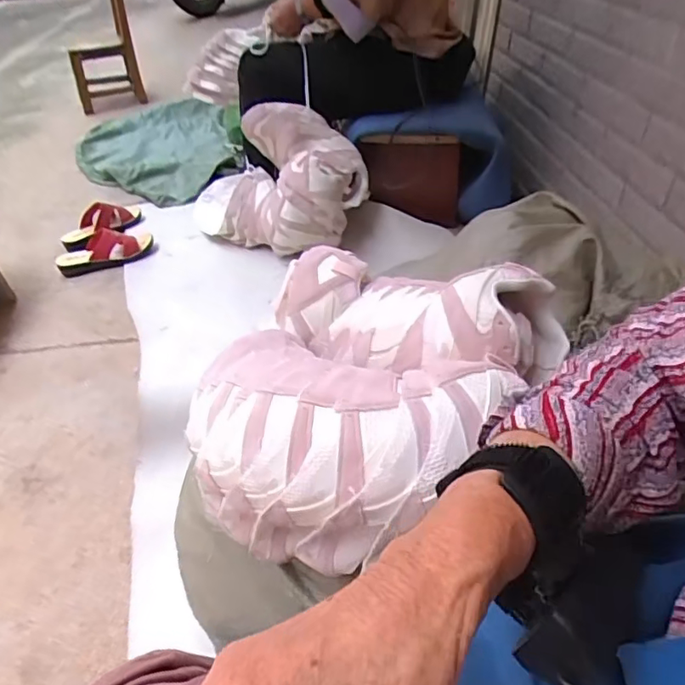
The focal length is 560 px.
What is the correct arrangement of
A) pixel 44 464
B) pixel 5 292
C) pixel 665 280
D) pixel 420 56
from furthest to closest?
1. pixel 420 56
2. pixel 5 292
3. pixel 44 464
4. pixel 665 280

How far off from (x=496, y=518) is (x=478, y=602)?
0.03m

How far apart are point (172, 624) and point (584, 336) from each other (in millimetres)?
607

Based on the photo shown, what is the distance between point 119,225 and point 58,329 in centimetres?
49.8

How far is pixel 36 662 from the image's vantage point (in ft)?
2.27

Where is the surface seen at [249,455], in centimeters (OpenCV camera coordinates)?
(-7.3, 8.8, 43.8)

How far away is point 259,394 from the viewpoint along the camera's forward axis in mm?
453

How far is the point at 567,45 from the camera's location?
1.41 meters

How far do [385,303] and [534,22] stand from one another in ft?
4.82

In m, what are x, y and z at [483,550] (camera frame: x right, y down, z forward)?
(0.051, 0.075, 0.201)

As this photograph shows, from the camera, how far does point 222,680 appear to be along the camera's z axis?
0.17m

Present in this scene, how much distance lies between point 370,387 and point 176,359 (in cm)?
79.1

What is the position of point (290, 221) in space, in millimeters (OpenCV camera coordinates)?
(-126, -293, 1352)

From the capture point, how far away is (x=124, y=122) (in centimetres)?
258.0

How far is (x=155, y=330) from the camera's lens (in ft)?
4.05

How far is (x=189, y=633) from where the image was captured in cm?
68.4

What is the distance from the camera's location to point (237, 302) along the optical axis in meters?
1.32

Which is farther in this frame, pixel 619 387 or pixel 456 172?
pixel 456 172

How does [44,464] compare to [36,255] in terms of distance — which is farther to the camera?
[36,255]

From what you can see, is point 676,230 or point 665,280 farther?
point 676,230

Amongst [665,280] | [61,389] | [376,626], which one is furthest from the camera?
[61,389]

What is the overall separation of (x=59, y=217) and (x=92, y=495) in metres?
1.07

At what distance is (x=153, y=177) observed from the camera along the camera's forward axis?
1943 mm
